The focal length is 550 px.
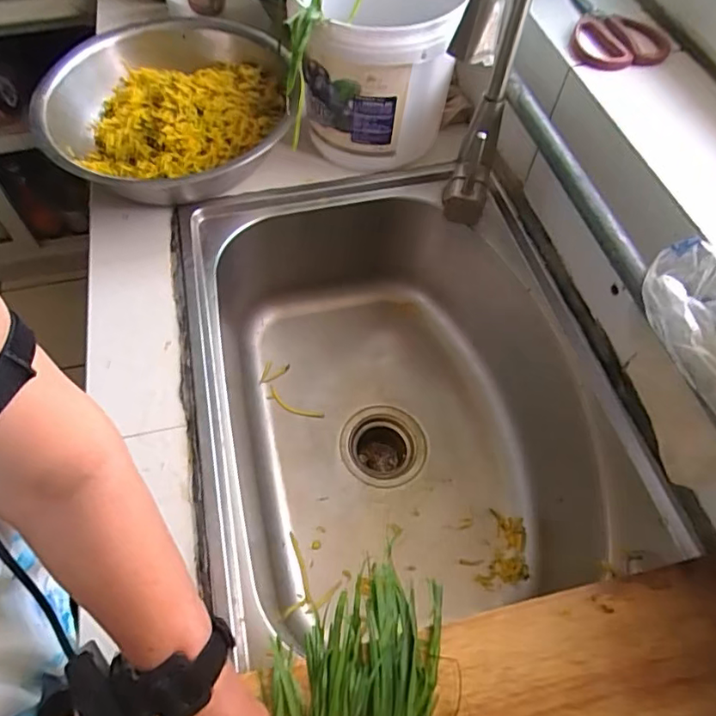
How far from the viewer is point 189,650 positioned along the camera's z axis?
0.322m

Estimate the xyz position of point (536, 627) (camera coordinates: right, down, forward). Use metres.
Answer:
(0.131, 0.200, 0.428)

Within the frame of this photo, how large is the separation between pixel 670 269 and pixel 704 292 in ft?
0.093

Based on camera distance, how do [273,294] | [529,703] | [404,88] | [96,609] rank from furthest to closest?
[273,294] → [404,88] → [529,703] → [96,609]

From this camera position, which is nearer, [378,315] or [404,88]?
[404,88]

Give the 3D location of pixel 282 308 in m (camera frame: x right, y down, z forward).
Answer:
(-0.112, -0.073, 0.783)

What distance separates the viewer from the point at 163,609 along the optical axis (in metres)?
0.316

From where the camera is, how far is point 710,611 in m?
0.436

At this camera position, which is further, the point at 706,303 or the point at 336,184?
the point at 336,184

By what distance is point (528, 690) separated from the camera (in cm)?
40.7

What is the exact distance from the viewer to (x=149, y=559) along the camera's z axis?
314mm

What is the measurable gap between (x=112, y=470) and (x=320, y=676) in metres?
0.220

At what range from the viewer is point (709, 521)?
0.483 m

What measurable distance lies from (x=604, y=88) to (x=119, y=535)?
575 mm

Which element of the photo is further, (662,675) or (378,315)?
(378,315)

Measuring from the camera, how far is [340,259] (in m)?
0.753

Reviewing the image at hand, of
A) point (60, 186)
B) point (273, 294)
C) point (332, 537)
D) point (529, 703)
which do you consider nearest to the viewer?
point (529, 703)

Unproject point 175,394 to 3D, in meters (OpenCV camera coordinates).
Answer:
(-0.182, 0.036, 0.532)

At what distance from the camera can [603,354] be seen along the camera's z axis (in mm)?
576

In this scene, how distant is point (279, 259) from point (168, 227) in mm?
152

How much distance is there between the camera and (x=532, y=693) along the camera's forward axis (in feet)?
1.333

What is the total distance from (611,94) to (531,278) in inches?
7.71

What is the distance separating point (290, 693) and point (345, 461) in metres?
0.332
